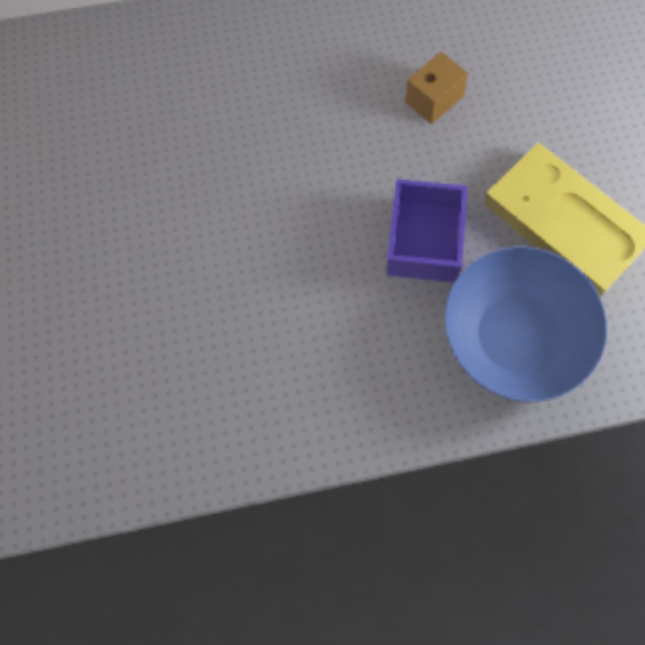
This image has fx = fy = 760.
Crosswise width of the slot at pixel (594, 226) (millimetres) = 49
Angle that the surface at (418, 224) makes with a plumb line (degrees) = 90
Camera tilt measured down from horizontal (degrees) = 72
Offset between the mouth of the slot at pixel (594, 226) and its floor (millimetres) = 8
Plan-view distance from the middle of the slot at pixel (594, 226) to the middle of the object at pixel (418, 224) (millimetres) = 241
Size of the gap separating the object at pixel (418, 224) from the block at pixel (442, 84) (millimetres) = 136
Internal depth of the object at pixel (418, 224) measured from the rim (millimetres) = 56
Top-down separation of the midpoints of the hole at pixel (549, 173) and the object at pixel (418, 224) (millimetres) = 205
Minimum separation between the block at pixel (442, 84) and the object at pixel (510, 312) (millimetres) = 255
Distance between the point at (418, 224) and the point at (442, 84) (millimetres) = 219
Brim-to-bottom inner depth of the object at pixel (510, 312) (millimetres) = 59
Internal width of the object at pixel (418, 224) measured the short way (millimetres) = 89
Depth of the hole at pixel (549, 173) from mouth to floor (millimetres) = 5
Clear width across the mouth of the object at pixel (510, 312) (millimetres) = 212
